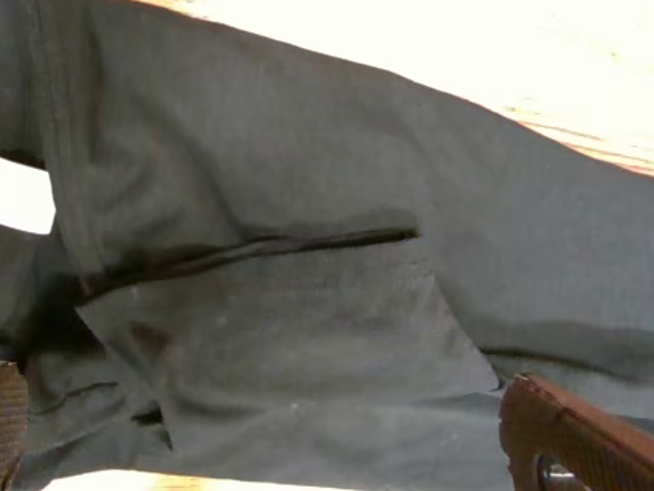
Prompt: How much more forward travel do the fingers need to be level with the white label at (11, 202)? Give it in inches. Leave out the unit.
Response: 5

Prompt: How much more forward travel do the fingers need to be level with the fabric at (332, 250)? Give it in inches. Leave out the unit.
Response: 5

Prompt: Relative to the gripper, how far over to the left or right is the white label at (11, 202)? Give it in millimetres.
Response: 105 left

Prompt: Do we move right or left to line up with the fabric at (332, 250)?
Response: right

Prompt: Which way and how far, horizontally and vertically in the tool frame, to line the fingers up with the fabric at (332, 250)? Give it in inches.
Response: 1 right, then 2 down

